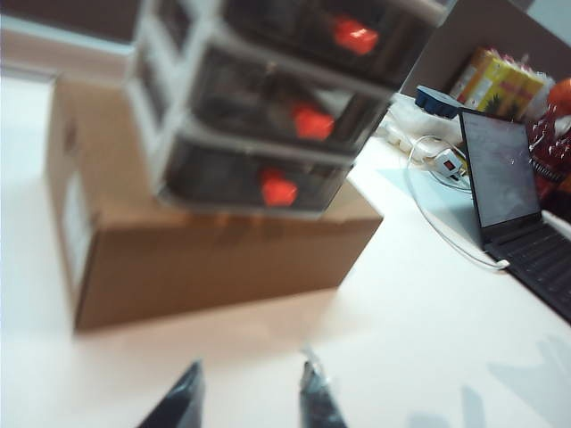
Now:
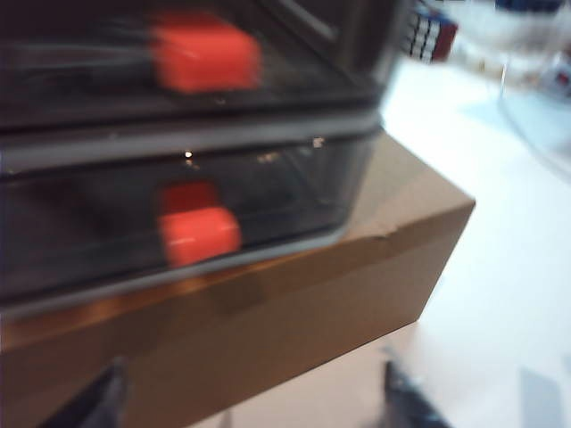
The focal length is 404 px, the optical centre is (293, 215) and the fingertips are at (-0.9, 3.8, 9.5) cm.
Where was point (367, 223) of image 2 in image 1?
[332, 214]
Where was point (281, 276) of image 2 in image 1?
[291, 229]
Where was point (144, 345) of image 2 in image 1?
[229, 246]
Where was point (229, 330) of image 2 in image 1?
[260, 252]
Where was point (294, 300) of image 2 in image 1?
[291, 245]
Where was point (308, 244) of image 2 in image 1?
[307, 216]
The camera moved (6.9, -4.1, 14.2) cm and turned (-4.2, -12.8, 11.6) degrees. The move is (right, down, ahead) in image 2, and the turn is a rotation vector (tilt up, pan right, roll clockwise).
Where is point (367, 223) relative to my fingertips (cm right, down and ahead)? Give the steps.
In image 1: (332, 214)
Lens distortion: small
With the camera's turn undone = (332, 214) rotated by (4.2, 12.8, -11.6) degrees = (422, 166)
Disparity in y = 166 - 223 = -57 px
Pixels from centre = 166 - 215 = -49 px
Depth = (focal length * move down - pixels from centre * move ahead) / disparity = (404 * (-4.1) - (-49) * 14.2) / (-57) = (-1656.4 - (-695.8)) / (-57) = -960.6 / (-57) = 16.9 cm
Right of the camera = (x - centre x) * depth / focal length = (367 - 293) * 16.9 / 404 = 3.1 cm
Down from the camera = (y - centre y) * depth / focal length = (223 - 215) * 16.9 / 404 = 0.3 cm
From the fingertips = (right, down, depth) - fingertips = (3.1, 0.3, 16.9) - (-0.9, 3.8, 9.5) = (4.0, -3.5, 7.4) cm
Between the fingers? no
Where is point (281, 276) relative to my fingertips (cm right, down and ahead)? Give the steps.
In image 1: (291, 229)
Lens distortion: small
With the camera's turn undone = (291, 229) rotated by (4.2, 12.8, -11.6) degrees = (382, 190)
Disparity in x = 382 - 281 = 101 px
Pixels from centre = 382 - 293 = 89 px
Depth = (focal length * move right - pixels from centre * move ahead) / disparity = (404 * 6.9 - 89 * 14.2) / 101 = (2787.6 - 1263.8) / 101 = 1523.8 / 101 = 15.1 cm
Right of the camera = (x - centre x) * depth / focal length = (281 - 293) * 15.1 / 404 = -0.4 cm
Down from the camera = (y - centre y) * depth / focal length = (276 - 215) * 15.1 / 404 = 2.3 cm
From the fingertips = (right, down, depth) - fingertips = (-0.4, 2.3, 15.1) - (-0.9, 3.8, 9.5) = (0.5, -1.5, 5.6) cm
Between the fingers? no
